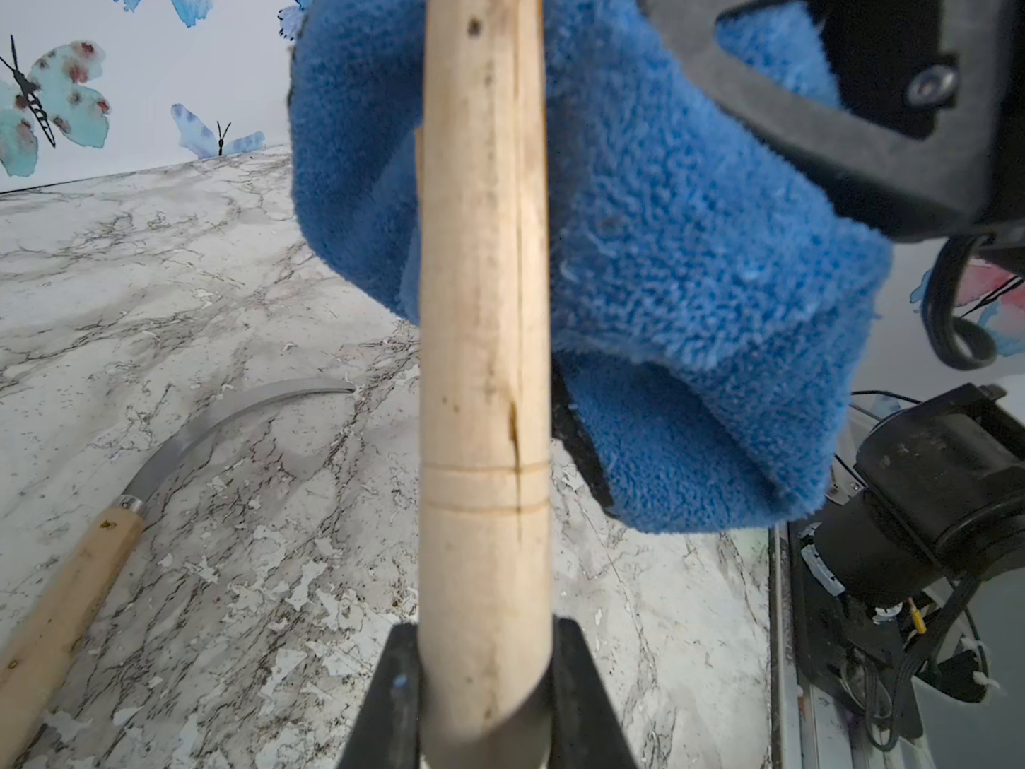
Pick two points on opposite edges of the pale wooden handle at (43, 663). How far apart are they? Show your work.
Actual size ~ 2.5 cm
Edges: (9, 642), (64, 677)
Size in the image = sqrt((64 - 9)**2 + (677 - 642)**2) = 65 px
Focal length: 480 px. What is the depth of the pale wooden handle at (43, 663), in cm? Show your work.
Depth = focal length * actual size / size in the image = 480 * 2.5 / 65 = 18.5 cm
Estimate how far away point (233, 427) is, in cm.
31.4
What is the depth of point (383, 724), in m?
0.060
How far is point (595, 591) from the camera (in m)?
0.299
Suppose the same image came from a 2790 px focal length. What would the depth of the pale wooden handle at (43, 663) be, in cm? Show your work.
Depth = focal length * actual size / size in the image = 2790 * 2.5 / 65 = 107.3 cm
